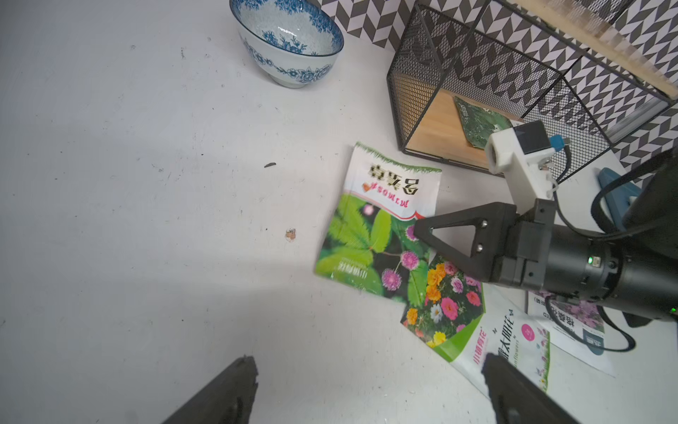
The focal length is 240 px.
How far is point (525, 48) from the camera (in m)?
0.48
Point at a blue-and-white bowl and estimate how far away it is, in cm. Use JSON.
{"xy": [290, 36], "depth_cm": 30.4}
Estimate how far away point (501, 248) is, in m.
0.20
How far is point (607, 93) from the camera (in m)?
0.56
